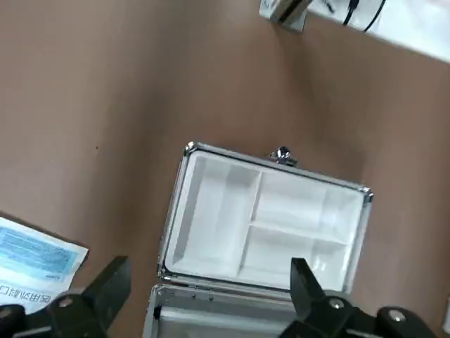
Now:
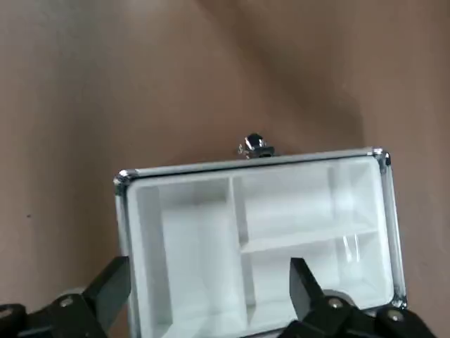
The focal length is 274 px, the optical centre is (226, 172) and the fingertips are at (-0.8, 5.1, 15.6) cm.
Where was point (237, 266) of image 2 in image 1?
[242, 235]
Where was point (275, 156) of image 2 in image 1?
[295, 167]
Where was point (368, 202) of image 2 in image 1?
[346, 223]
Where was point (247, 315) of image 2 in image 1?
[236, 270]
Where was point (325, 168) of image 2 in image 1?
[326, 189]
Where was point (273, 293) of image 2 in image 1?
[258, 263]
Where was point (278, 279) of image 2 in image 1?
[264, 255]
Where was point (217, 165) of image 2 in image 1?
[254, 160]
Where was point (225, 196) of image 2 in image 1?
[250, 183]
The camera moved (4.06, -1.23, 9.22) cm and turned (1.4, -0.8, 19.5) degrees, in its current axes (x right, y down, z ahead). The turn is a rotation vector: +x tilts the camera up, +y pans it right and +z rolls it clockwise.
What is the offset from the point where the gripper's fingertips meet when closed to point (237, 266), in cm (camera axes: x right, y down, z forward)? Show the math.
Match in image 1: (242, 235)
Lens distortion: small
With the camera's turn undone = (242, 235) rotated by (-1.4, 0.8, -19.5) degrees = (267, 232)
Parallax in y = 232 - 266 = -34 px
Pixels from centre = 232 - 172 = 60 px
Depth = (focal length · move down - pixels from centre · move ahead) / parallax = (274 · (-1.23) - 60 · 9.22) / (-34) = (-337.02 - 553.2) / (-34) = -890.22 / (-34) = 26.2 cm
Right of the camera = (x - centre x) · depth / focal length = (237 - 226) · 26.2 / 274 = 1.1 cm
Down from the camera = (y - centre y) · depth / focal length = (266 - 172) · 26.2 / 274 = 9.0 cm
From the fingertips = (right, down, depth) - fingertips = (1.1, 9.0, 26.2) - (-0.8, 5.1, 15.6) = (1.9, 3.9, 10.6) cm
Would the fingertips close on that exact spot? no
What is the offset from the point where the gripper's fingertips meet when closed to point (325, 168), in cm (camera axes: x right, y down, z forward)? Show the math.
Match in image 1: (326, 189)
Lens distortion: small
With the camera's turn undone = (326, 189) rotated by (-1.4, 0.8, -19.5) degrees = (331, 160)
Parallax in y = 160 - 168 = -8 px, too small to triangulate
Depth ≈ 28.1 cm
Right of the camera = (x - centre x) · depth / focal length = (325 - 226) · 28.1 / 274 = 10.2 cm
Down from the camera = (y - centre y) · depth / focal length = (168 - 172) · 28.1 / 274 = -0.4 cm
From the fingertips = (right, down, depth) - fingertips = (10.2, -0.4, 28.1) - (-0.8, 5.1, 15.6) = (11.0, -5.5, 12.5) cm
Would the fingertips close on that exact spot? no
